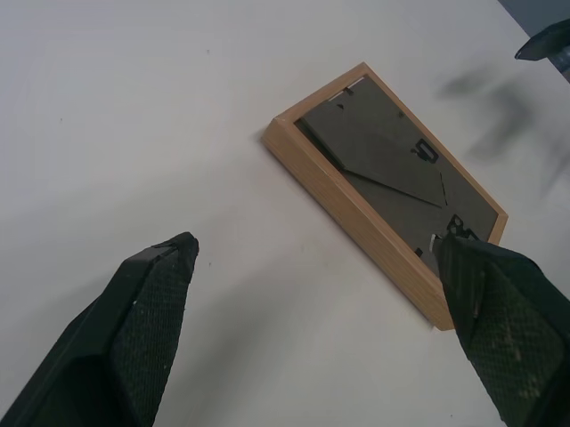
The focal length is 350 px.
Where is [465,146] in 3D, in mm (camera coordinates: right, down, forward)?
(163, -62, 315)

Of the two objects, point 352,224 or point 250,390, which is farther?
point 352,224

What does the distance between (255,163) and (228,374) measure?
0.383 feet

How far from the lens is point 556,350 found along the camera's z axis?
5.7 cm

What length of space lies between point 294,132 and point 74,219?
0.118m

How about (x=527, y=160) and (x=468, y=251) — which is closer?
(x=468, y=251)

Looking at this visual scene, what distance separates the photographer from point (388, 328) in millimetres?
201

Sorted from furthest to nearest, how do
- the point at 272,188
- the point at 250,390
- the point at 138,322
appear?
the point at 272,188 > the point at 250,390 > the point at 138,322

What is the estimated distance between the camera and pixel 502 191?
0.311m

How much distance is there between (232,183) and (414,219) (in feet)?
0.368

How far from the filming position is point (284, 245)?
0.640ft

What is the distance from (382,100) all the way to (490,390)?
0.715ft

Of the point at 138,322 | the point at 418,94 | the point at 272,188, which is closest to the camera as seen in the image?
the point at 138,322

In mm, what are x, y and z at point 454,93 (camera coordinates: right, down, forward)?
(168, -120, 345)

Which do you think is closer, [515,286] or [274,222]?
[515,286]

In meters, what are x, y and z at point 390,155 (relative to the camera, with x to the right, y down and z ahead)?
(0.069, -0.039, 0.228)

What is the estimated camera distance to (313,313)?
18.5cm

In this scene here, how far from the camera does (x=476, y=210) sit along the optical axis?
9.82 inches

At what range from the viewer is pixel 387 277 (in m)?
0.216

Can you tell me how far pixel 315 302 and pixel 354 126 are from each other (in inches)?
4.45

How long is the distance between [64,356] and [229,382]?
0.338ft

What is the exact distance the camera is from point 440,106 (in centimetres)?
32.4

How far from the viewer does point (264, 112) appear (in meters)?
0.230
